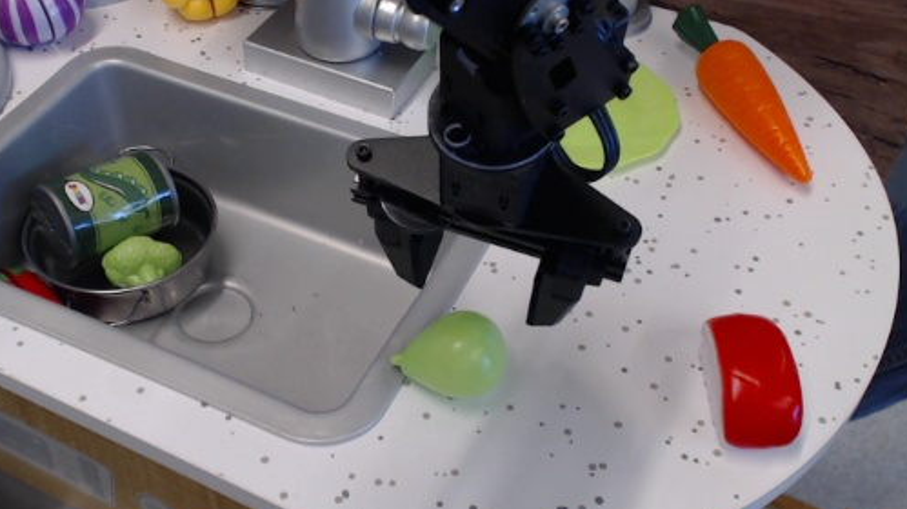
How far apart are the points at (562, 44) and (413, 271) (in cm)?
15.6
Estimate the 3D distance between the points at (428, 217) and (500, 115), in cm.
9.4
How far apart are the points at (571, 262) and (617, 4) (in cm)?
9.9
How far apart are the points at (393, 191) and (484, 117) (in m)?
0.082
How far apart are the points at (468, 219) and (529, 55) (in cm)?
10.3
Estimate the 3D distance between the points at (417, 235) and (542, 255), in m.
0.045
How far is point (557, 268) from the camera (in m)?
0.370
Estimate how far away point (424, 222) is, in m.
0.395
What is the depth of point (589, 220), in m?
0.360
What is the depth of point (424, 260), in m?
0.425
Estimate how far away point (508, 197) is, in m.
0.345
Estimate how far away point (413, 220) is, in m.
0.385
